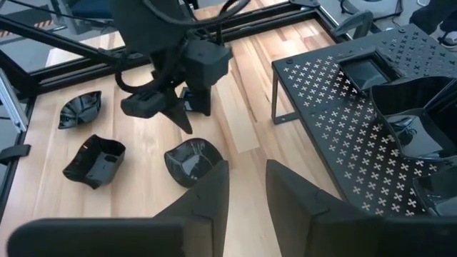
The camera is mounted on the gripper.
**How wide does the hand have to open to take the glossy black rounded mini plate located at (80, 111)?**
8.6 centimeters.

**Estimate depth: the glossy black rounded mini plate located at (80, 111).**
48.2 centimeters.

